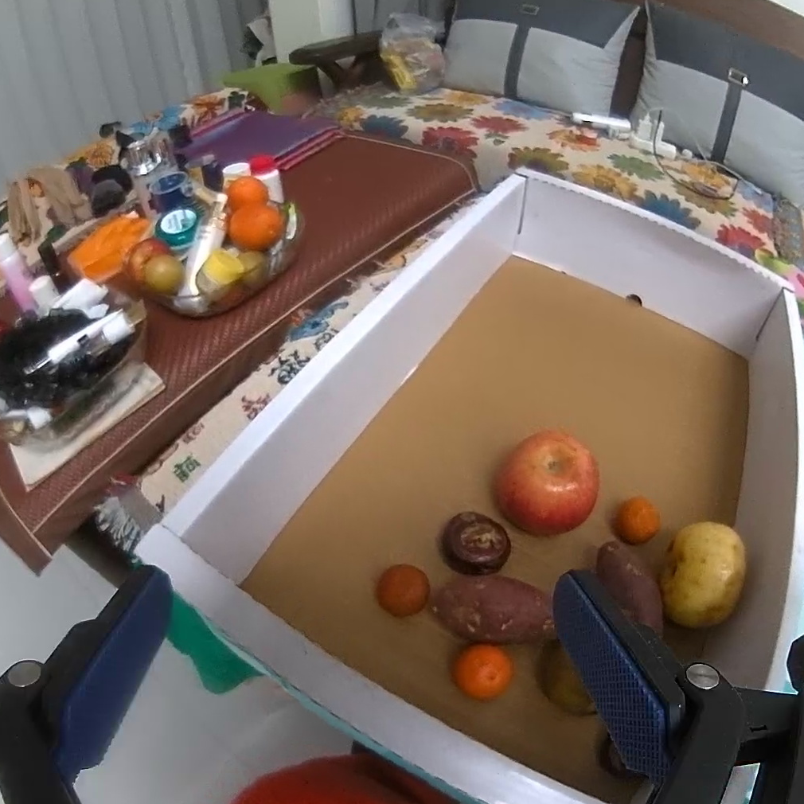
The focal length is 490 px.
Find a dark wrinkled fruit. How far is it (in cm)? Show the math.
Pixel: (474, 540)
Opposite edges: (441, 533), (508, 555)
Span in the image = sqrt((508 - 441)**2 + (555 - 533)**2) = 71 px
True span ~ 4.5 cm
Depth = focal length * true span / span in the image = 490 * 4.5 / 71 = 31.1 cm
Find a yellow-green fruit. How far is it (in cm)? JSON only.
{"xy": [704, 573], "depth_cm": 22.8}
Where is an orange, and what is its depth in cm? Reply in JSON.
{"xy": [482, 670], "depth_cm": 24.4}
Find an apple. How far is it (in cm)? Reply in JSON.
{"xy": [548, 479], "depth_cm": 28.0}
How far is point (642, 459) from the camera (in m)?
0.339
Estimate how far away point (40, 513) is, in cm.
45.0
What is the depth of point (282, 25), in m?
1.284
